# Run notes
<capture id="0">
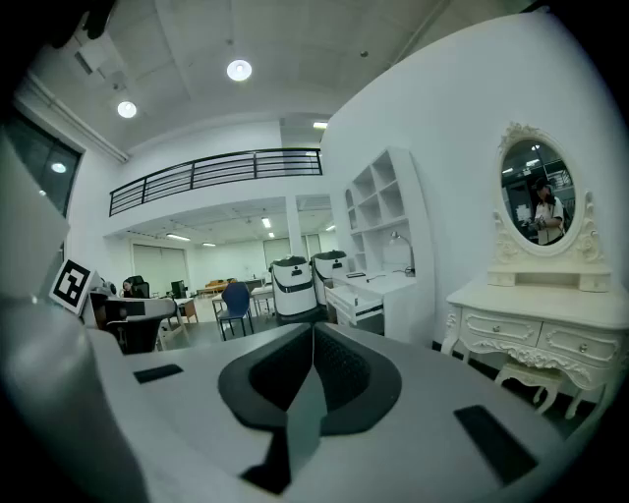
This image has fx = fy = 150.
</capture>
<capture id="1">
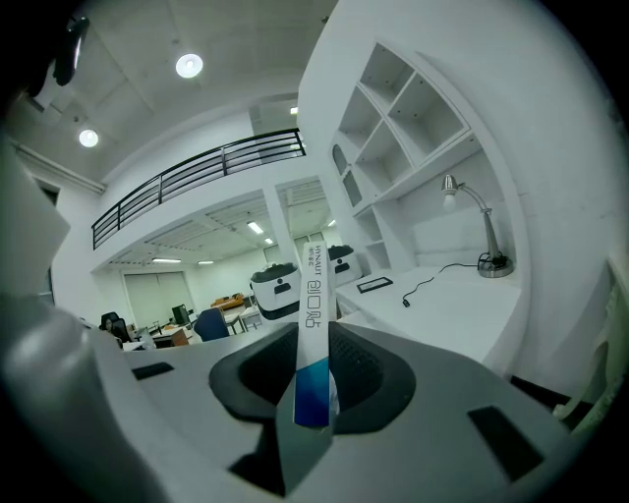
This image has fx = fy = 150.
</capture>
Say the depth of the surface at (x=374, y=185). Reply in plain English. The camera is 0.90 metres from the surface at (x=374, y=185).
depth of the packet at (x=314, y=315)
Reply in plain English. I'd say 0.11 metres.
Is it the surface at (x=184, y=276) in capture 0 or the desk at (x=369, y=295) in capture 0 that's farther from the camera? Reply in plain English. The surface at (x=184, y=276) in capture 0 is further.
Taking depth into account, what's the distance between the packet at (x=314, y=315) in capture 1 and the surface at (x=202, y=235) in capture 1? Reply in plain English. 4.39 metres
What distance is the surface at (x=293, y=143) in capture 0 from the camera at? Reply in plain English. About 3.93 metres.
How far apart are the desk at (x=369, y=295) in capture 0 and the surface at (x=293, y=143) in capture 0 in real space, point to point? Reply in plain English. ~4.72 metres
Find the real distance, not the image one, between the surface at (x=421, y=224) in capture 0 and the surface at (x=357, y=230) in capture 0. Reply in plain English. I get 0.77 metres.
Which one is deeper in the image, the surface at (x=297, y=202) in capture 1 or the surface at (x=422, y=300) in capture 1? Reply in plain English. The farther one is the surface at (x=297, y=202) in capture 1.
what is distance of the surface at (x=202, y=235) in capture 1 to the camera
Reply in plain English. Around 3.37 metres.
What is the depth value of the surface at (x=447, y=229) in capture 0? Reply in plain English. The depth is 0.88 metres.
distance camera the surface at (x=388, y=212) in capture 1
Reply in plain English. Somewhere near 0.89 metres.
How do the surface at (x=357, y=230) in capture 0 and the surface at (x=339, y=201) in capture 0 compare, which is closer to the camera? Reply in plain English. The surface at (x=357, y=230) in capture 0, it seems.
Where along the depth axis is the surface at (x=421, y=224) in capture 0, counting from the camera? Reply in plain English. Roughly 1.02 metres from the viewpoint.
